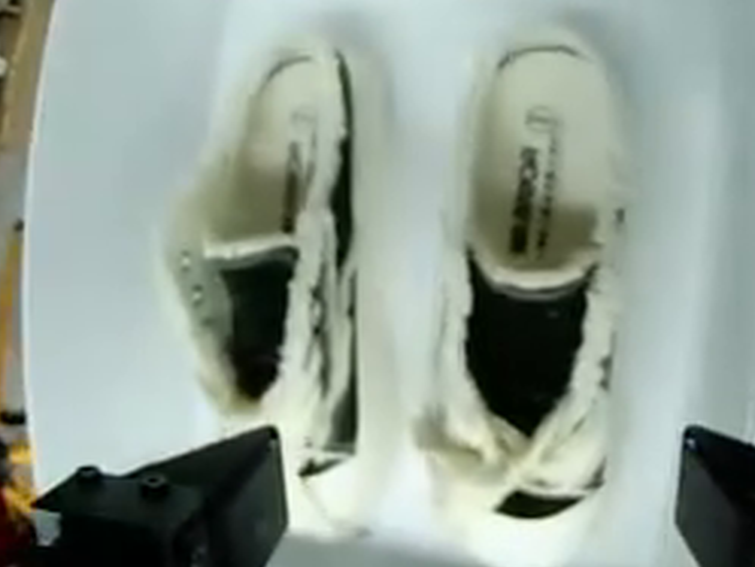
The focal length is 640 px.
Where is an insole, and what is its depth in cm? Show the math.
Location: (544, 137)
Endpoints: (474, 162), (610, 162)
Apparent size = 610 - 474 = 136 px
Actual size ≈ 6.3 cm
Depth = focal length * actual size / apparent size = 640 * 6.3 / 136 = 29.6 cm
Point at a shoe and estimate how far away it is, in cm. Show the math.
Location: (516, 441)
Endpoints: (446, 291), (618, 312)
Apparent size = sqrt((618 - 446)^2 + (312 - 291)^2) = 173 px
Actual size ≈ 6.6 cm
Depth = focal length * actual size / apparent size = 640 * 6.6 / 173 = 24.4 cm
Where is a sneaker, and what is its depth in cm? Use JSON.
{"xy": [268, 280], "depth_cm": 26.7}
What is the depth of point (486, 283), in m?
0.25
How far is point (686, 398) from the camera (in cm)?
30.6
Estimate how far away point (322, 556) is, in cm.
33.7
